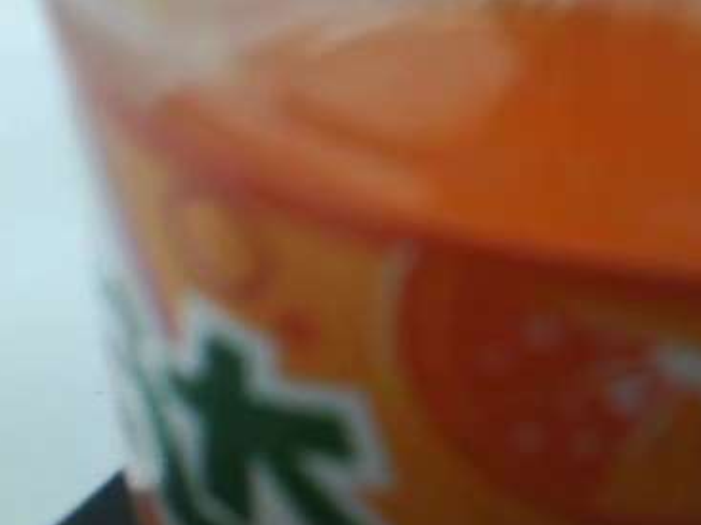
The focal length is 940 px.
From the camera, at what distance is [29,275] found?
0.314 m

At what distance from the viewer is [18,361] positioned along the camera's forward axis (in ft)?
0.921

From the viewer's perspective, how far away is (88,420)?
0.259 m

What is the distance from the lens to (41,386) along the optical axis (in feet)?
0.892

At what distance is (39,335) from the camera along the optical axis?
0.949ft

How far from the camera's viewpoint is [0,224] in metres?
0.340

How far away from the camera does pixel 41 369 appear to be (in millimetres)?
277
